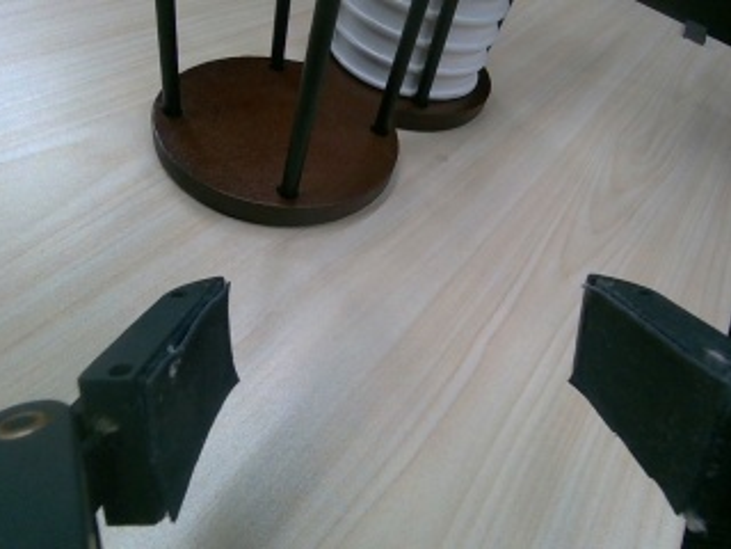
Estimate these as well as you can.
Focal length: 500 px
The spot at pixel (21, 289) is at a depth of 154 millimeters.
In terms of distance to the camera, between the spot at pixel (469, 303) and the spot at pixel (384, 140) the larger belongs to the spot at pixel (384, 140).
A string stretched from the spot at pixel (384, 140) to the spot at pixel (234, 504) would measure 164 millimeters.
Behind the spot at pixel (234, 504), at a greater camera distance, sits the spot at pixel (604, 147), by 165 millimeters.
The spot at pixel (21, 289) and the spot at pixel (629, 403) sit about 169 millimeters from each other.
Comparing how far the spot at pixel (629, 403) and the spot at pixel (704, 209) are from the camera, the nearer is the spot at pixel (629, 403).
